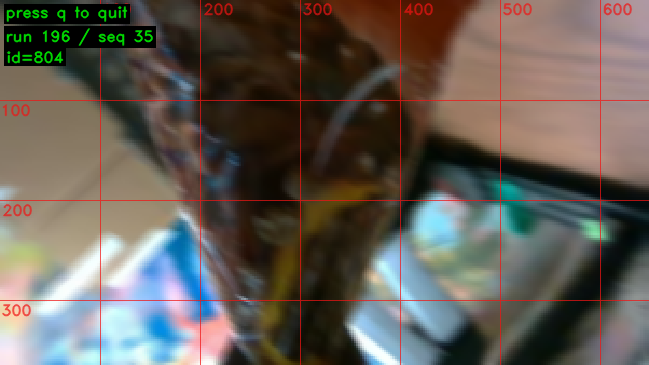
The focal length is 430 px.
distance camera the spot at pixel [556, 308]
Close to 0.367 metres.

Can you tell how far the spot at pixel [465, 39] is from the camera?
It's about 0.381 metres away.

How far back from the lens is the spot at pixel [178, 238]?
Depth: 1.010 metres.

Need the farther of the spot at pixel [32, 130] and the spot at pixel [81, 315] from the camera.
My answer is the spot at pixel [81, 315].

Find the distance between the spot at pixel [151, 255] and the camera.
Its depth is about 0.987 metres.

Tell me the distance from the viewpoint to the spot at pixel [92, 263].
Roughly 0.921 metres from the viewpoint.

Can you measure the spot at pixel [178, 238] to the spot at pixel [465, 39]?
About 0.828 metres, straight-line.

